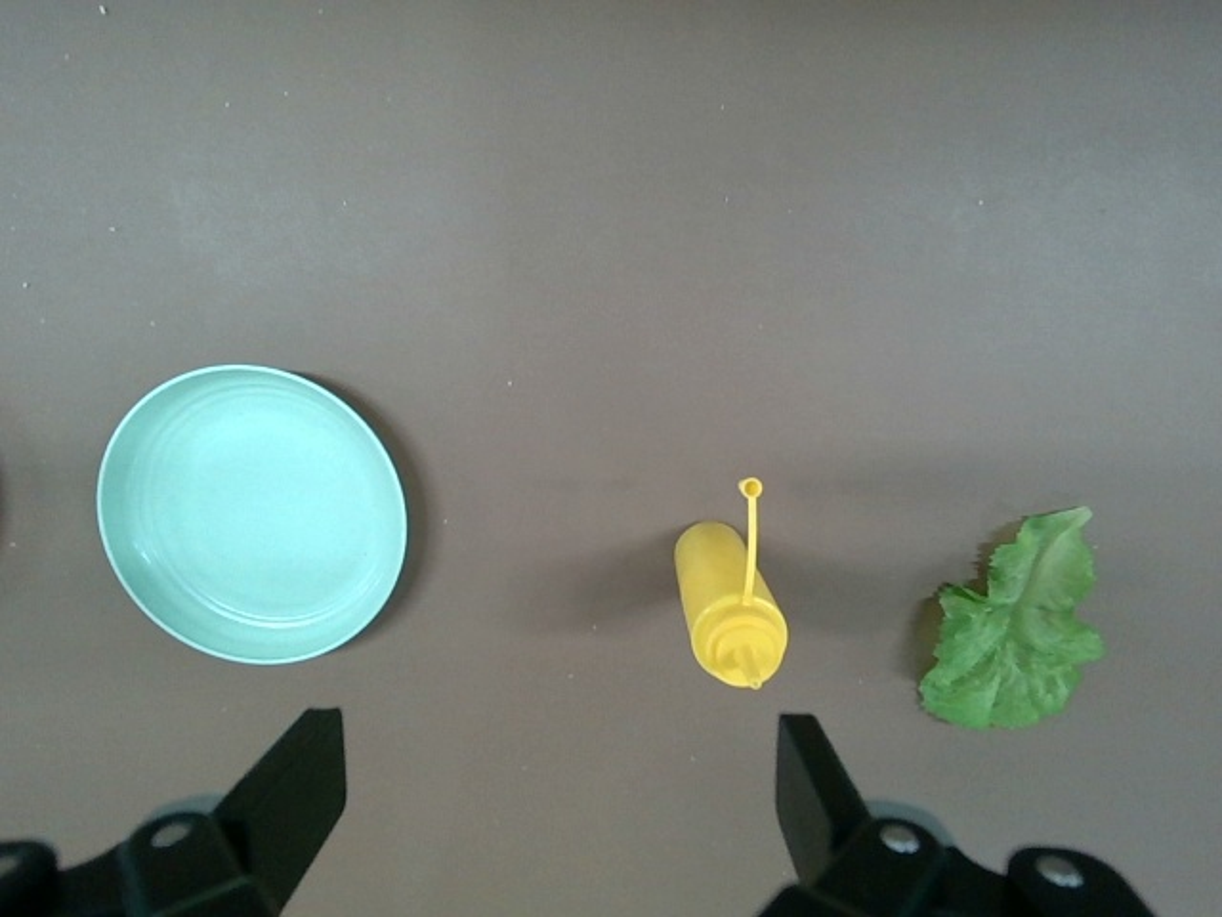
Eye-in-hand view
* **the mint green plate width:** 198 mm.
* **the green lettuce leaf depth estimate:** 506 mm.
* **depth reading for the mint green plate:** 491 mm.
